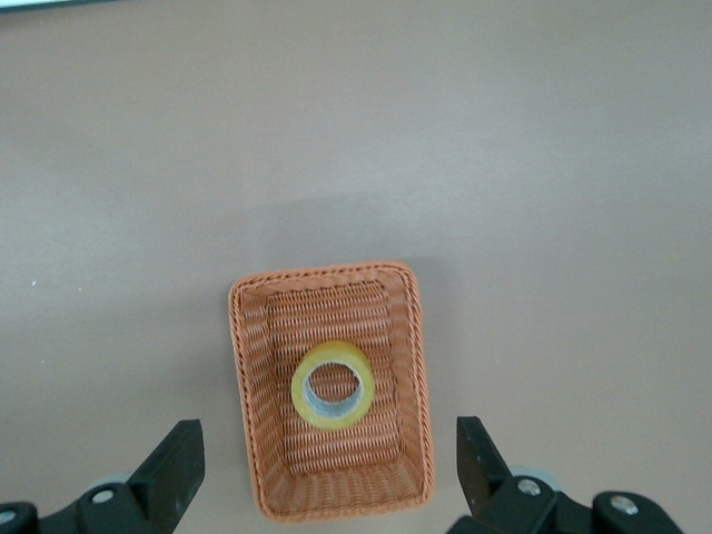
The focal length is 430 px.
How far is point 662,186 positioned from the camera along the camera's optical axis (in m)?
0.591

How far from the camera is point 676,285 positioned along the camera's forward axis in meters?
0.604

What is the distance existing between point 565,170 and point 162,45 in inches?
22.49

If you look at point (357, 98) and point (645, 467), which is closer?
point (357, 98)

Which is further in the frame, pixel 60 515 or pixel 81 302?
pixel 81 302

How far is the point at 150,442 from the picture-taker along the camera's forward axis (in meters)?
0.619

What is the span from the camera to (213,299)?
604mm

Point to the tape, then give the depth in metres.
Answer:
[332,385], 0.613 metres

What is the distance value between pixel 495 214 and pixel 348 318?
0.250 metres

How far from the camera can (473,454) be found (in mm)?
124

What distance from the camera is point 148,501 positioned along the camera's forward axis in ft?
0.369

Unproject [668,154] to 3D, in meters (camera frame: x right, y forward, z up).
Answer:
(0.425, 0.586, 0.158)

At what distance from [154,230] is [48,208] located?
0.488 feet

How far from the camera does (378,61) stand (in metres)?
0.574

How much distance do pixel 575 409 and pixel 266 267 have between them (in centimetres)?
49.1

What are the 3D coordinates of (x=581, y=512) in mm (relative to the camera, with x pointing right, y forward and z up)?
(53, 101, -58)

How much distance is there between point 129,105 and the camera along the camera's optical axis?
0.578 metres

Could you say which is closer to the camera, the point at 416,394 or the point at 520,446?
the point at 416,394
